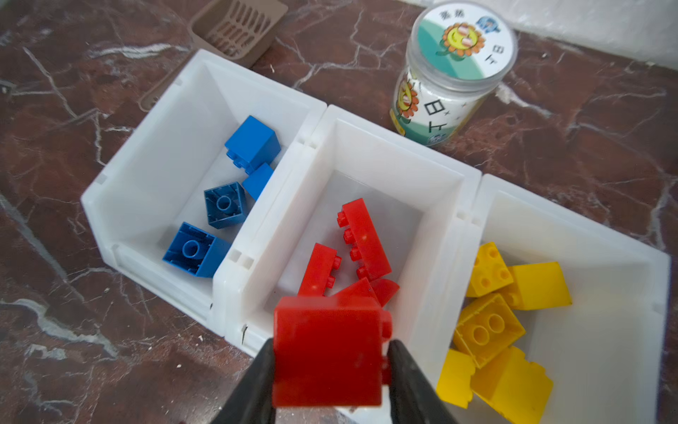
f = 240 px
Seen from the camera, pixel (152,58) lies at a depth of 30.1 centimetres.
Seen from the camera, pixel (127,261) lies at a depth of 19.1 centimetres.
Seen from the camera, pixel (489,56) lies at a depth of 18.7 centimetres.
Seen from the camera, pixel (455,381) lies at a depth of 17.1 centimetres.
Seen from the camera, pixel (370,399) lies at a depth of 8.1 centimetres.
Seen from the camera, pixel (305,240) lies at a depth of 23.2 centimetres.
